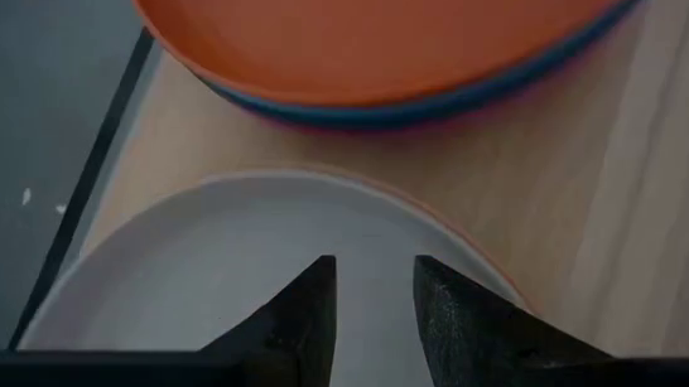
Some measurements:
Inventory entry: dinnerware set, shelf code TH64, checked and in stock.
Say how far point 297,150 is from the grey plate at 230,266. Answer: roughly 6.6 centimeters
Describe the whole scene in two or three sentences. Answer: A pale grey or white plate lies on a light wood-coloured surface, near a stack of colourful dishes with an orange one on top and a blue one beneath it. Two dark gripper fingers reach in from the bottom edge, over the pale plate. A dark strip and a grey area run along the left side.
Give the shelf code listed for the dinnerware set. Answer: The shelf code listed for the dinnerware set is TH64.
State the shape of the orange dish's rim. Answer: Round and curved
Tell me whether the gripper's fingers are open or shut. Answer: The gripper's fingers are open, with a gap between them.
Work out whether point 297,160 or point 168,309 is the more distant one. Answer: point 297,160
